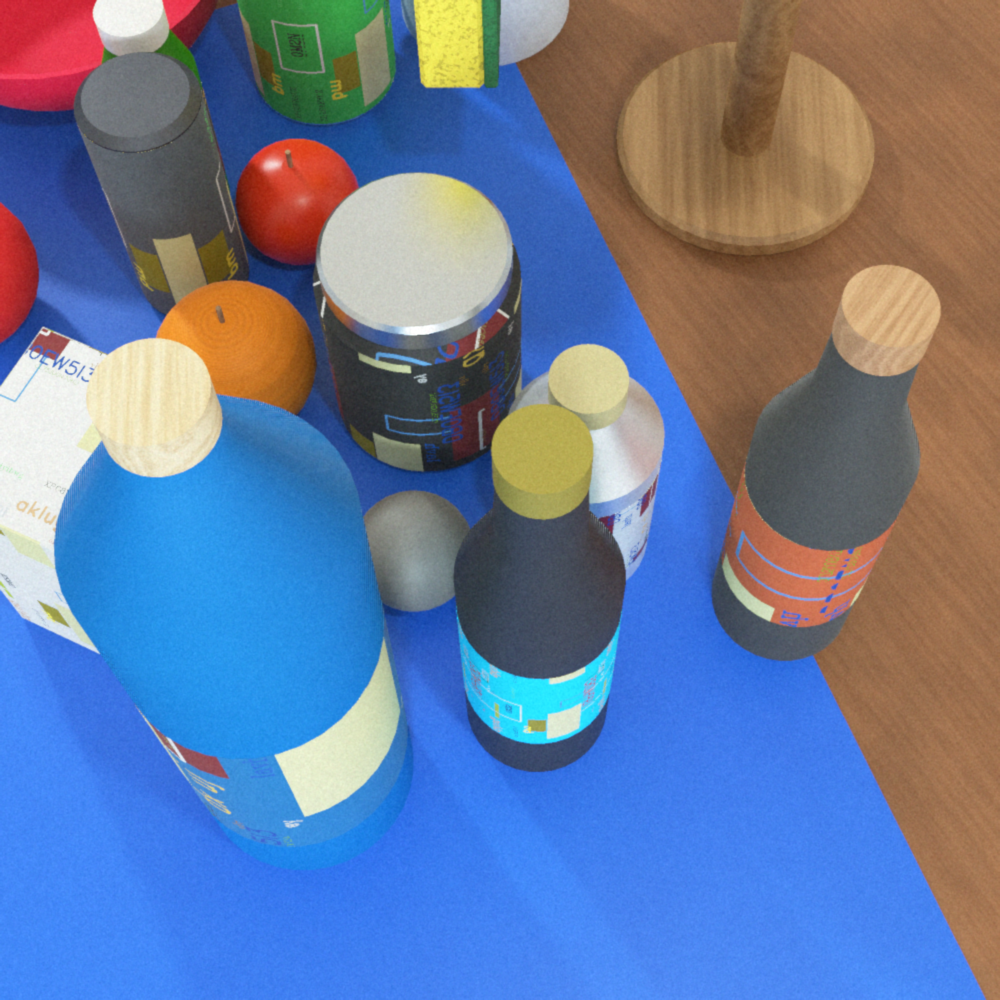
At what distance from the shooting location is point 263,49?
76.0 cm

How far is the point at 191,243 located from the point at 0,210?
94 millimetres

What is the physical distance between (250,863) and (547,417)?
0.891 feet

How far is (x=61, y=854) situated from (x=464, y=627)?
21.6 centimetres

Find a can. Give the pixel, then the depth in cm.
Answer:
(161, 174), 64.8 cm

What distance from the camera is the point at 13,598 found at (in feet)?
2.156

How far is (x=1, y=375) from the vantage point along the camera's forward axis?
0.738m

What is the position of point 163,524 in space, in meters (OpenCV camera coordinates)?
(-0.085, 0.006, 0.393)

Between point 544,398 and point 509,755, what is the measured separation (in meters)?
0.150

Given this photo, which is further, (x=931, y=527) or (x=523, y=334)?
(x=523, y=334)

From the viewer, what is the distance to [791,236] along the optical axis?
75.3 centimetres

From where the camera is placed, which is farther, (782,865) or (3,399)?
(782,865)

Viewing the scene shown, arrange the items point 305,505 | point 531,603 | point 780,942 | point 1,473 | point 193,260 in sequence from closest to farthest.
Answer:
point 305,505 → point 531,603 → point 1,473 → point 780,942 → point 193,260

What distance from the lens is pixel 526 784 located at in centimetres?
64.6

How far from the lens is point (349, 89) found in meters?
0.778

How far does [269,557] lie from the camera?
16.16 inches

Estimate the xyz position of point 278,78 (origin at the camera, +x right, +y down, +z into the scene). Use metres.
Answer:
(-0.111, -0.210, 0.773)

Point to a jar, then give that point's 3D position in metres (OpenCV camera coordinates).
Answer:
(420, 318), at (-0.031, -0.071, 0.609)

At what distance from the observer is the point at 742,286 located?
755mm
